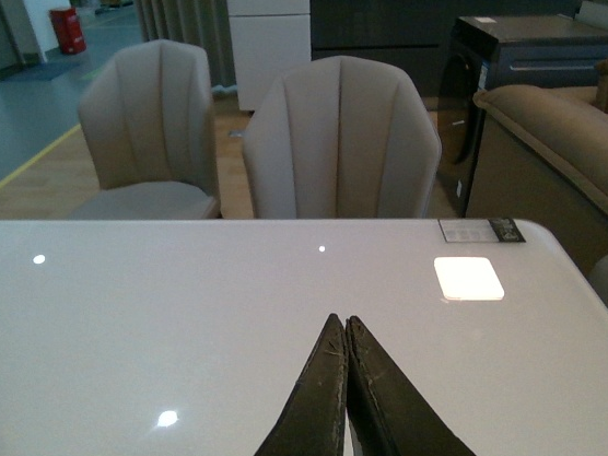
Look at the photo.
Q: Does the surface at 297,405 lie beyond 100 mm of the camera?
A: No
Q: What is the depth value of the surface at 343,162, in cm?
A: 104.6 cm
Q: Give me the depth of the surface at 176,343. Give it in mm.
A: 574 mm
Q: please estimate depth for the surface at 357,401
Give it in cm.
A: 8.1 cm
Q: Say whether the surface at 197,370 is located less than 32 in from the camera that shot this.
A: Yes
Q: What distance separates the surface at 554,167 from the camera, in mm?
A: 1247 mm
